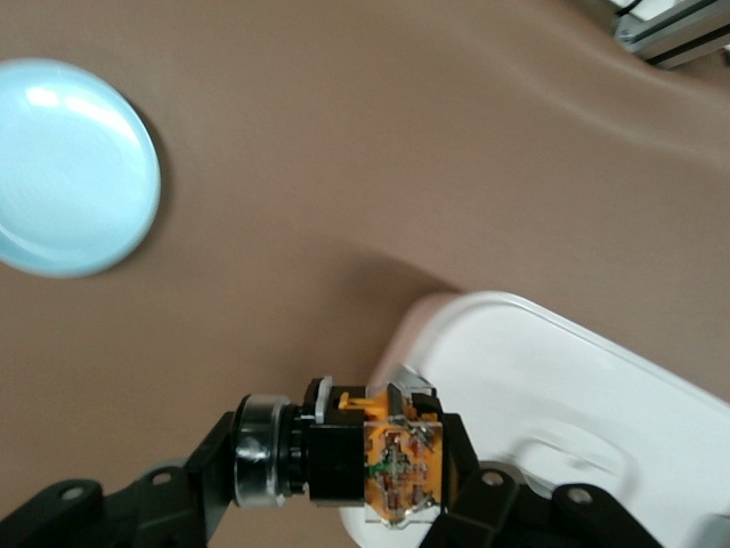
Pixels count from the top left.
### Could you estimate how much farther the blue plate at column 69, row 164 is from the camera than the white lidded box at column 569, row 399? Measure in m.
Something like 0.060 meters.

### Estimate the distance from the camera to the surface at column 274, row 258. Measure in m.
I'd say 0.454 meters.

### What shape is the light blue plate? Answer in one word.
Round

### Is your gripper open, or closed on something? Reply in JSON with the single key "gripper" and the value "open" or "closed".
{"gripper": "closed"}

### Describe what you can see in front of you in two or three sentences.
A light blue plate and a box with a white lid rest on a plain brown surface. Between your black fingers is a small electrical part with a metal ring, a black body and an orange section in clear plastic. Part of a metal frame shows in the top right corner.

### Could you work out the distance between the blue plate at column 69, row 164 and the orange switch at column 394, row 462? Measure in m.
About 0.431 meters.

